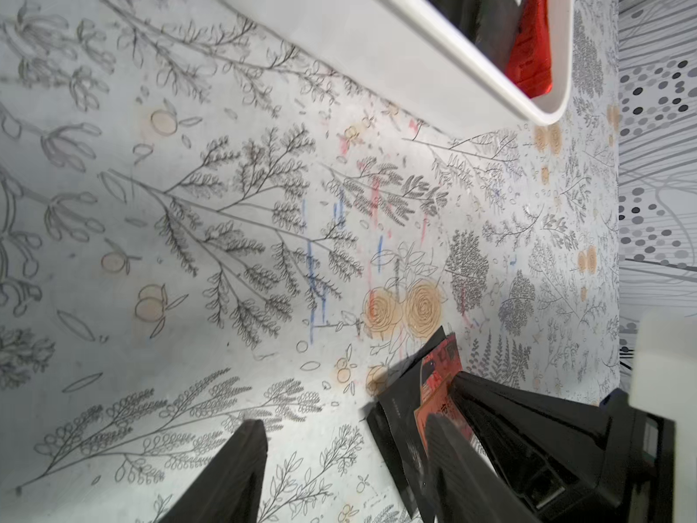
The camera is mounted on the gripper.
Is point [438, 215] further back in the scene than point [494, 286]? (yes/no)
no

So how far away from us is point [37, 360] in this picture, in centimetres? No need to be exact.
9 cm

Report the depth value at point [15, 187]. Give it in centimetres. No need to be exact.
9 cm

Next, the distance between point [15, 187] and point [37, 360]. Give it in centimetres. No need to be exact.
5 cm

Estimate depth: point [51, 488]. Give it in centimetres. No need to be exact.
9 cm

